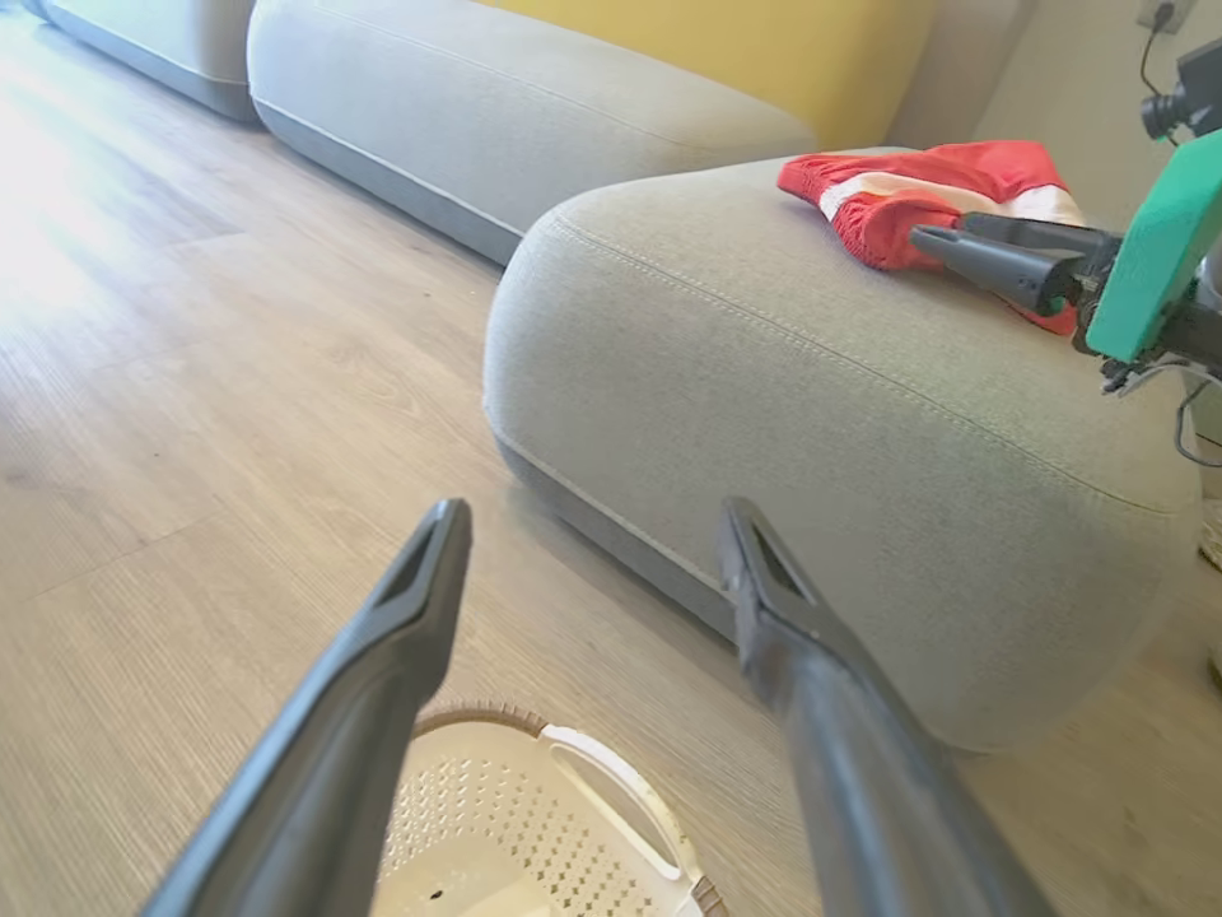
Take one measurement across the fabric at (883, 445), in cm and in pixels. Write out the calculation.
True span: about 52.8 cm
Edges: (537, 224), (1158, 622)
Span in pixels = sqrt((1158 - 537)^2 + (622 - 224)^2) = 738 px
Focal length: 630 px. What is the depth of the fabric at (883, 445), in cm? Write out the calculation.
Depth = focal length * true span / span in pixels = 630 * 52.8 / 738 = 45.1 cm
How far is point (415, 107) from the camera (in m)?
1.085
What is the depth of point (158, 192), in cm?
112.9
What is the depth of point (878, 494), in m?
0.419
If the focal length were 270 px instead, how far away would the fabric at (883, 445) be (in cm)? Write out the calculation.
Depth = focal length * true span / span in pixels = 270 * 52.8 / 738 = 19.3 cm
